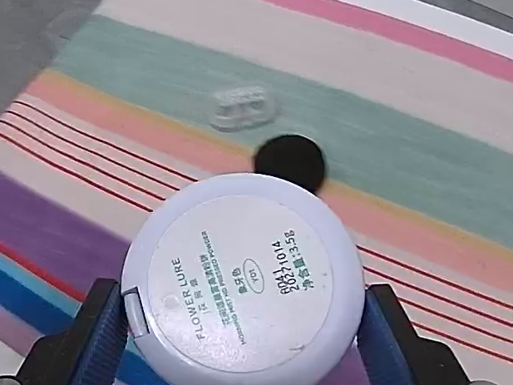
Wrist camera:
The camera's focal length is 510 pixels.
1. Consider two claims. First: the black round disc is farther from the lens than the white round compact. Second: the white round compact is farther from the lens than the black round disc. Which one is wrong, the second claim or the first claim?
The second claim
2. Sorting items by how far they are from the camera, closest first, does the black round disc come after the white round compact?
Yes
